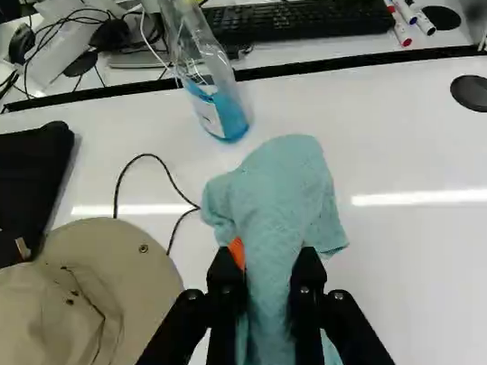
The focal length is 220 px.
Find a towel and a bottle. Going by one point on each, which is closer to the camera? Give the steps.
Towel: pixel (275, 202), depth ≈ 12.0 cm
Bottle: pixel (202, 67), depth ≈ 27.2 cm
Depths: 12.0 < 27.2
Answer: towel
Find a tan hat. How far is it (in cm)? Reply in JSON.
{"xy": [61, 322], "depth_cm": 22.6}
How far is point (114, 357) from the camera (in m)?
0.26
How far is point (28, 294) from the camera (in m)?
0.22
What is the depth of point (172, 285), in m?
0.29
